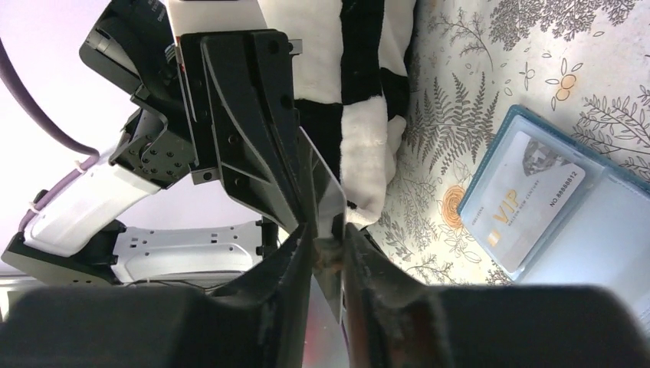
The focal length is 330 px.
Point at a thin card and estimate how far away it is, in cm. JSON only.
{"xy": [533, 183], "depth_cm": 21.5}
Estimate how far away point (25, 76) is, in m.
0.578
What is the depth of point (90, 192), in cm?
33.1
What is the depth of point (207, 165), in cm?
23.0
